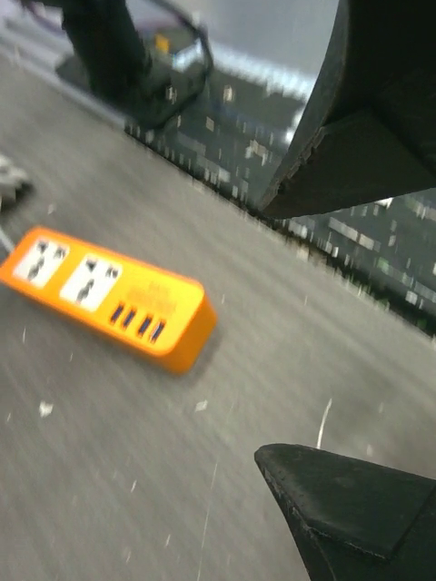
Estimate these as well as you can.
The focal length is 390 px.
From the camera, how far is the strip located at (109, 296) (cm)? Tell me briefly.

Approximately 24.4 cm.

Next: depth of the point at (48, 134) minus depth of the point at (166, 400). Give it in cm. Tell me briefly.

The gap is 19.3 cm.

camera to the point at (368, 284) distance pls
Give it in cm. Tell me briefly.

About 23.9 cm from the camera.

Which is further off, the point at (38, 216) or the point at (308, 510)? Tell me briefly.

My answer is the point at (38, 216).

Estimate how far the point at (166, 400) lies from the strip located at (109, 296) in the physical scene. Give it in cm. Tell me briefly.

7.3 cm

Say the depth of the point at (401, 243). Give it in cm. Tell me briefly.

Around 24.7 cm.

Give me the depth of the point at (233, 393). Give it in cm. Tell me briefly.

22.4 cm, roughly.

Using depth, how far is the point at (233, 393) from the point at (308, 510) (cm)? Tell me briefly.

13.3 cm

